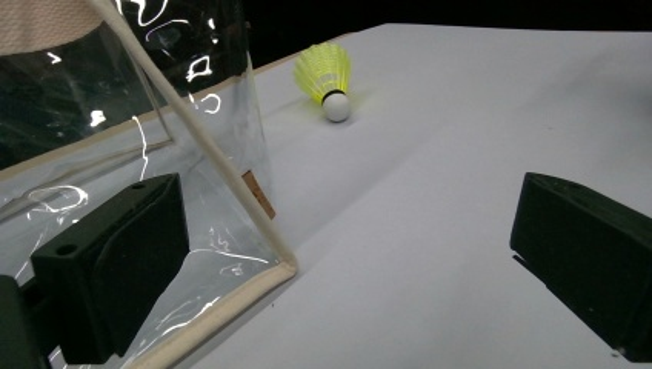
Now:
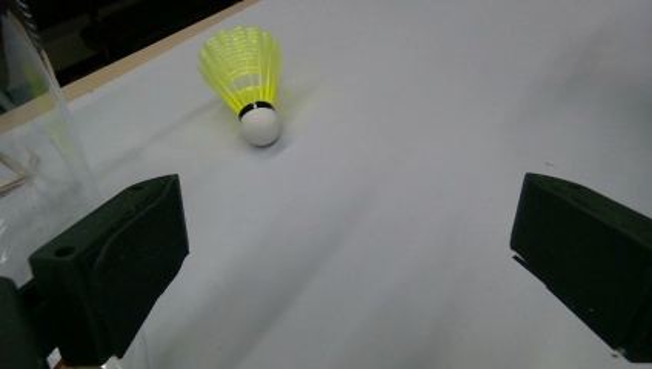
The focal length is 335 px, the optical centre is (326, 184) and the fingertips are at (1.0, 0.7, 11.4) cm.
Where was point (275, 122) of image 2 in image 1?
[347, 104]
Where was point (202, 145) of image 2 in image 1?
[292, 122]
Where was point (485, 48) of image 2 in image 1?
[506, 66]
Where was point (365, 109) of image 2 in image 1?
[413, 101]
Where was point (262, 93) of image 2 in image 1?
[339, 84]
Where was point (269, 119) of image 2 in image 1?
[343, 101]
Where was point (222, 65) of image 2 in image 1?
[312, 67]
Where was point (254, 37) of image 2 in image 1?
[335, 50]
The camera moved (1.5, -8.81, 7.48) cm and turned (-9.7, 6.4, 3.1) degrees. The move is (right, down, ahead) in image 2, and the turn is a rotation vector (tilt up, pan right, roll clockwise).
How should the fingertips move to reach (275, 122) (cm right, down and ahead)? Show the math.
In image 1: (347, 104)
Lens distortion: small
Corrected for the turn = (347, 104) rotated by (9.7, -6.4, -3.1) degrees = (303, 41)
Shift in y = 41 − 122 = -81 px
Pixels from centre = 41 − 184 = -143 px
Depth = (focal length × move down − pixels from centre × move ahead) / shift = (335 × (-8.81) − (-143) × 7.48) / (-81) = (-2951.35 − (-1069.64)) / (-81) = -1881.71 / (-81) = 23.2 cm
Right of the camera = (x − centre x) × depth / focal length = (275 − 326) × 23.2 / 335 = -3.5 cm
Down from the camera = (y − centre y) × depth / focal length = (122 − 184) × 23.2 / 335 = -4.3 cm
Offset = (right, down, depth) − fingertips = (-3.5, -4.3, 23.2) − (1.0, 0.7, 11.4) = (-4.5, -5.0, 11.8) cm
Would the fingertips close on that exact spot? no
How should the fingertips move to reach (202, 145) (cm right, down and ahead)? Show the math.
In image 1: (292, 122)
Lens distortion: small
Corrected for the turn = (292, 122) rotated by (9.7, -6.4, -3.1) degrees = (246, 62)
Shift in y = 62 − 145 = -83 px
Pixels from centre = 62 − 184 = -122 px
Depth = (focal length × move down − pixels from centre × move ahead) / shift = (335 × (-8.81) − (-122) × 7.48) / (-83) = (-2951.35 − (-912.56)) / (-83) = -2038.79 / (-83) = 24.6 cm
Right of the camera = (x − centre x) × depth / focal length = (202 − 326) × 24.6 / 335 = -9.1 cm
Down from the camera = (y − centre y) × depth / focal length = (145 − 184) × 24.6 / 335 = -2.9 cm
Offset = (right, down, depth) − fingertips = (-9.1, -2.9, 24.6) − (1.0, 0.7, 11.4) = (-10.1, -3.6, 13.2) cm
Would the fingertips close on that exact spot? no
